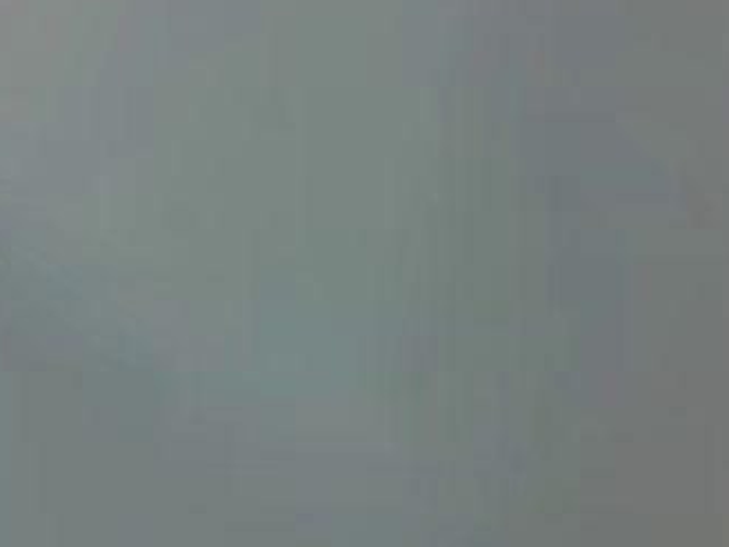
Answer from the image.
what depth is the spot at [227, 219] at It's about 54.0 centimeters away.
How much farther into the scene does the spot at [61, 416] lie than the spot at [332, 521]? About 8.6 centimeters further away.
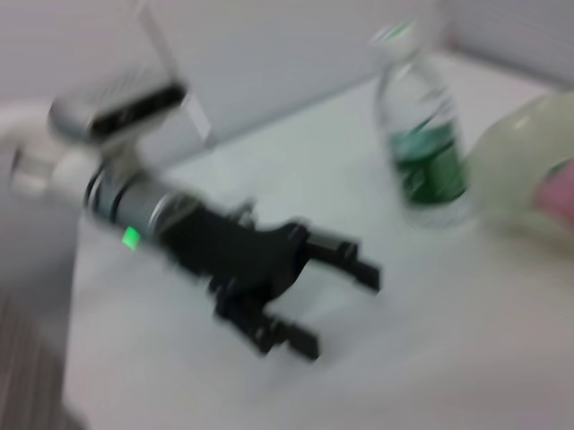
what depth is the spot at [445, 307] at It's about 40.5 centimeters away.
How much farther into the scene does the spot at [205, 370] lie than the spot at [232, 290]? About 8.0 centimeters further away.
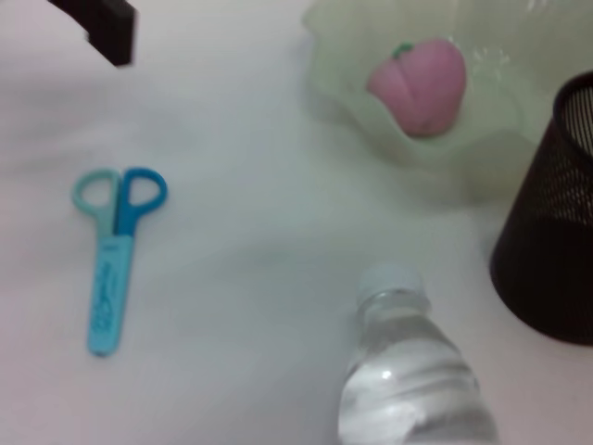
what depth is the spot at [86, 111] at It's about 38.8 centimeters away.
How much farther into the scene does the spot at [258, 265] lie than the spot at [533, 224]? About 4.8 centimeters further away.
